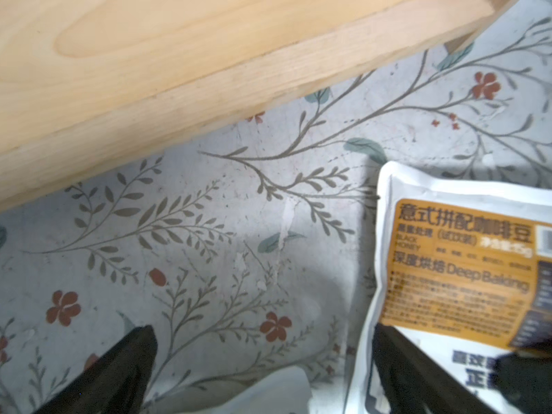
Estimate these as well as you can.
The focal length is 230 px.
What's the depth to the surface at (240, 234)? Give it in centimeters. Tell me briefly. The surface at (240, 234) is at a depth of 11.5cm.
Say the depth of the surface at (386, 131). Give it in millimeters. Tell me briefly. The z-distance from the camera to the surface at (386, 131) is 126mm.
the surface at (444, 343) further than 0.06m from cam yes
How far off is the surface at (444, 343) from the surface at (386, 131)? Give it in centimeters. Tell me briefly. A straight line from the surface at (386, 131) to the surface at (444, 343) would be 10.1cm long.
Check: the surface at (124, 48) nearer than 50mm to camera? no
